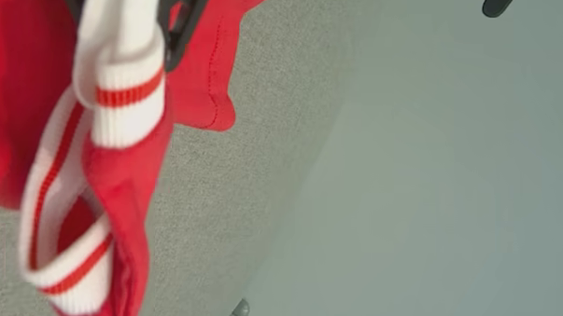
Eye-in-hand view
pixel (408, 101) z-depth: 853 millimetres
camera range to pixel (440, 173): 853 millimetres
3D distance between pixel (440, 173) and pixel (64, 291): 817 millimetres
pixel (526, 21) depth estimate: 808 millimetres
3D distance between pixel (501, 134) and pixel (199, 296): 595 millimetres
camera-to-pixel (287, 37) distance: 342 millimetres
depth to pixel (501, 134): 822 millimetres
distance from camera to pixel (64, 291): 90 millimetres
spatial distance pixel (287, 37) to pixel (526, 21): 608 millimetres
